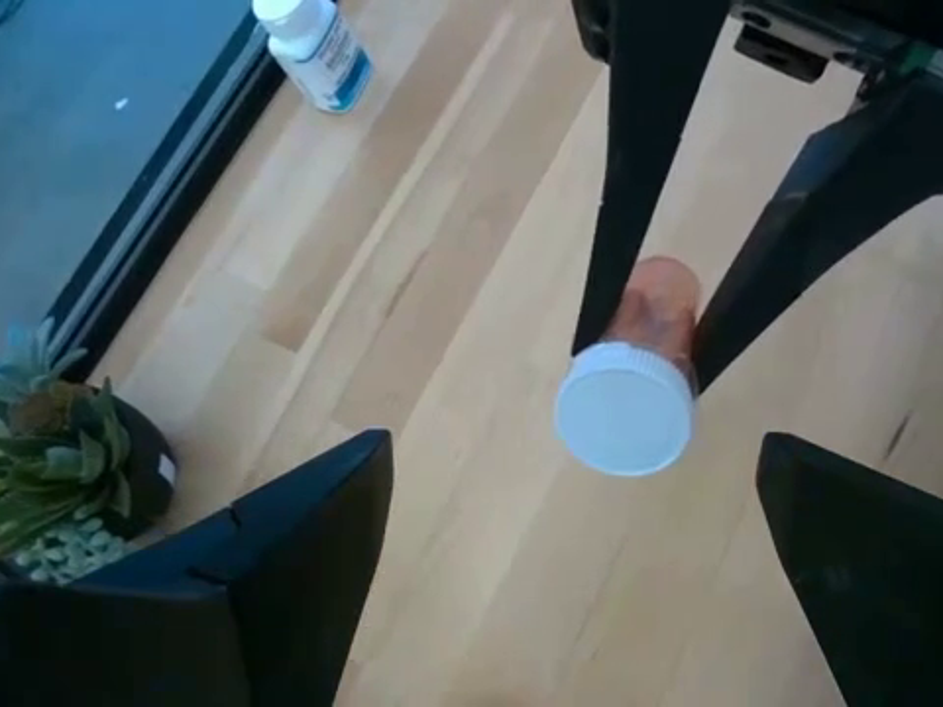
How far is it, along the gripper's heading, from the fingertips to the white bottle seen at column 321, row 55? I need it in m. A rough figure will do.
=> 0.37
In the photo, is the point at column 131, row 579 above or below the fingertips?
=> Below.
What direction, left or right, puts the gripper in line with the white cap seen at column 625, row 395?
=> right
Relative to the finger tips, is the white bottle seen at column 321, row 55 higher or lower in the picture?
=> Higher.
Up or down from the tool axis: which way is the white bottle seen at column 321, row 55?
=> up
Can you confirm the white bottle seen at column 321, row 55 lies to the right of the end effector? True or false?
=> False.
